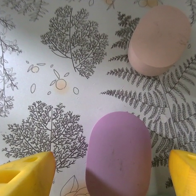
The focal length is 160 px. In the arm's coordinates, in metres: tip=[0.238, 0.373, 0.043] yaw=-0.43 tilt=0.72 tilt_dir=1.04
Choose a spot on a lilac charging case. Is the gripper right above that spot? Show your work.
Lilac charging case: at (119, 155)
Going straight down, the gripper lands at: (111, 157)
Gap right in the picture ~ 0.005 m
Gap up in the picture ~ 0.001 m
Picture right, in the arm's axes = (cos(yaw), sin(yaw)) = (cos(-0.43), sin(-0.43)) = (0.909, -0.417)
Picture up, in the arm's axes = (-sin(yaw), cos(yaw)) = (0.417, 0.909)
Move = gap right * picture right + gap up * picture up = 0.005 * (0.909, -0.417) + 0.001 * (0.417, 0.909) = (0.005, -0.001) m
Goal = tip + move = (0.238, 0.373) + (0.005, -0.001) = (0.243, 0.372) m
Distance to move = sqrt(0.005**2 + (-0.001)**2) = 0.005 m
Lined up (within 0.02 m)? 0.005 < 0.02, so yes
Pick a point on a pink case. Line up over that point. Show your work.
Pink case: at (159, 39)
Going straight down, the gripper lands at: (111, 157)
Gap right in the picture ~ 0.037 m
Gap up in the picture ~ 0.082 m
Picture right, in the arm's axes = (cos(yaw), sin(yaw)) = (cos(-0.43), sin(-0.43)) = (0.909, -0.417)
Picture up, in the arm's axes = (-sin(yaw), cos(yaw)) = (0.417, 0.909)
Move = gap right * picture right + gap up * picture up = 0.037 * (0.909, -0.417) + 0.082 * (0.417, 0.909) = (0.068, 0.059) m
Goal = tip + move = (0.238, 0.373) + (0.068, 0.059) = (0.306, 0.432) m
Distance to move = sqrt(0.068**2 + 0.059**2) = 0.090 m
Lined up to begin with (within 0.02 m)? 0.090 >= 0.02, so no
